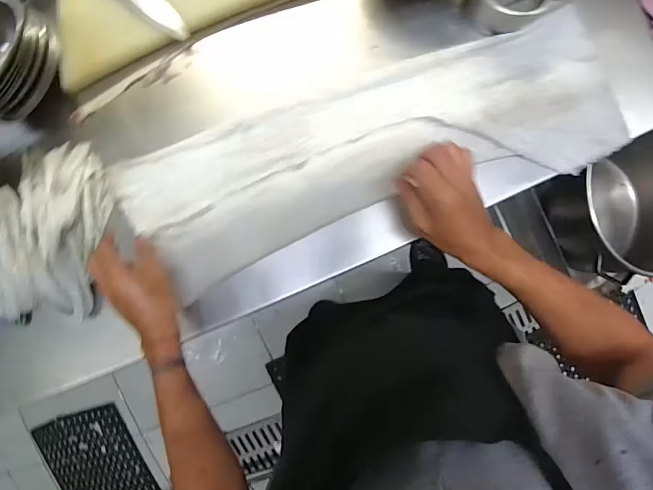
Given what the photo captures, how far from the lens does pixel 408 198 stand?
48.9cm

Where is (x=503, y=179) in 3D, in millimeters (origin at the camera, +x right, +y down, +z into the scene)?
(242, -89, 572)

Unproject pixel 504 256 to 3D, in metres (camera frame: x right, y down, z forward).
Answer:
(0.190, 0.015, 0.451)

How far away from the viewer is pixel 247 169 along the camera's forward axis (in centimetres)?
57.5

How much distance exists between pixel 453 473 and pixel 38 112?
2.385 ft

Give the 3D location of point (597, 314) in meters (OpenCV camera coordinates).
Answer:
(0.276, 0.078, 0.396)

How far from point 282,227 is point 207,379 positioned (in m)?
0.94

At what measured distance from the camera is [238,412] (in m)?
1.31

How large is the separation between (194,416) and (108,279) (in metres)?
0.18

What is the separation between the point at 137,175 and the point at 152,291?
0.18 m

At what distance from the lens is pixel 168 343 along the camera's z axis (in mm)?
475

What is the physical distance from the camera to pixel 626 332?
1.230ft

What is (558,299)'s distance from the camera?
421 millimetres

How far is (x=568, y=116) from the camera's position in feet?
1.82

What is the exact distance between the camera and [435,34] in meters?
0.59

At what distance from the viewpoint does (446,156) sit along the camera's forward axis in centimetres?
45.3
